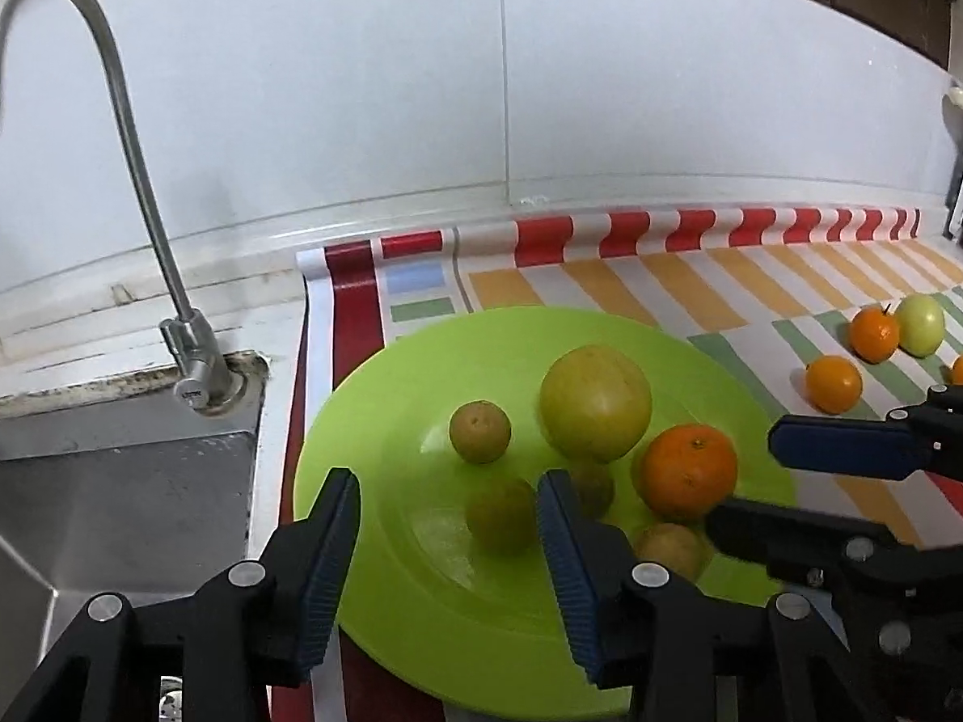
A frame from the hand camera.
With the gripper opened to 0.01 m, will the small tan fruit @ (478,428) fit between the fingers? Nope
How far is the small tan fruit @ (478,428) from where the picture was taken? 0.208 m
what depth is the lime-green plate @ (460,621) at 0.155 m
